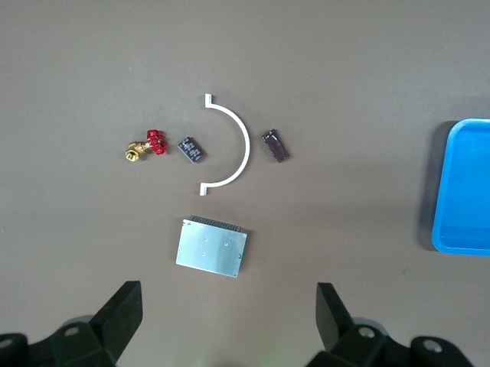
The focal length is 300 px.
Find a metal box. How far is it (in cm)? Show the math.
Position in the image: (211, 245)
Opposite edges: (180, 238), (243, 253)
Span in pixels = √((243 - 180)² + (253 - 238)²) = 65 px
Actual span ≈ 13.1 cm
Distance = focal length × actual span / span in pixels = 300 × 13.1 / 65 = 60.5 cm
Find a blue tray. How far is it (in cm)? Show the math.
Position in the image: (462, 221)
Opposite edges: (460, 121), (460, 254)
Span in pixels = 254 - 121 = 133 px
Actual span ≈ 26.2 cm
Distance = focal length × actual span / span in pixels = 300 × 26.2 / 133 = 59.1 cm
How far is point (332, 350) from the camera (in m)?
0.09
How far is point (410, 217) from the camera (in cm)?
60.9
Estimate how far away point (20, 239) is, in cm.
65.3
